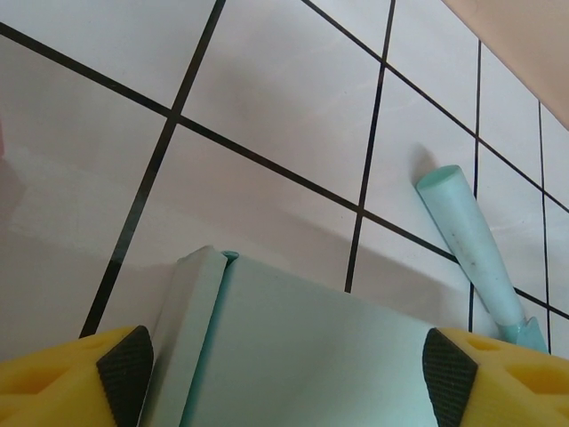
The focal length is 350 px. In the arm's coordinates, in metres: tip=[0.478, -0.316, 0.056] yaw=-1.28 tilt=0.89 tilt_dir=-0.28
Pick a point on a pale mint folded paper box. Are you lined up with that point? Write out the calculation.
Pale mint folded paper box: pixel (302, 357)
Where the gripper would land if it went straight down: (288, 343)
Gap right in the image ≈ 0.002 m
Gap up in the image ≈ -0.003 m
Image right, in the arm's axes = (cos(yaw), sin(yaw)) = (cos(-1.28), sin(-1.28)) = (0.287, -0.958)
Image up, in the arm's axes = (-sin(yaw), cos(yaw)) = (0.958, 0.287)
Move = gap right × image right + gap up × image up = 0.002 × (0.287, -0.958) + (-0.003) × (0.958, 0.287) = (-0.002, -0.003) m
Goal = tip + move = (0.478, -0.316) + (-0.002, -0.003) = (0.476, -0.319) m
Distance to move = √((-0.002)² + (-0.003)²) = 0.004 m
Lined up (within 0.02 m)? 0.004 < 0.02, so yes
